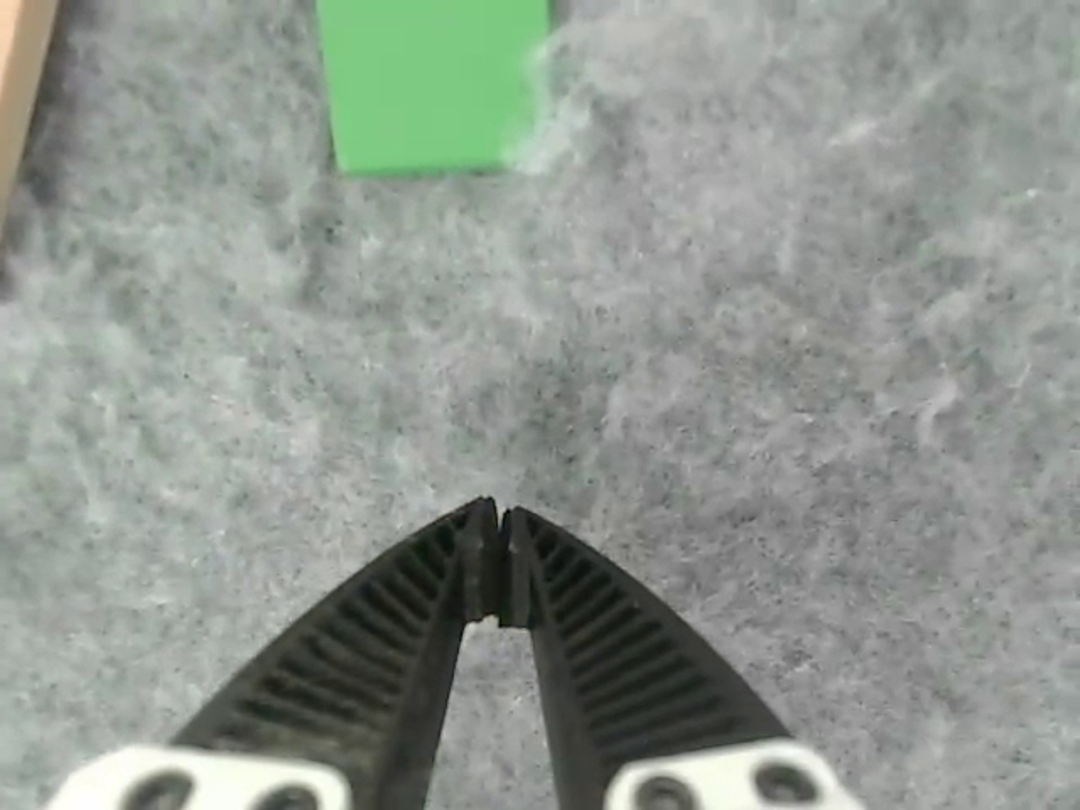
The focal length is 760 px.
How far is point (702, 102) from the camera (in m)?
0.132
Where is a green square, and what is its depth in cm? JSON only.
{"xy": [434, 76], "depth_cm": 11.8}
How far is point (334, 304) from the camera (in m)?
0.132
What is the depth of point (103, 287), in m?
0.127
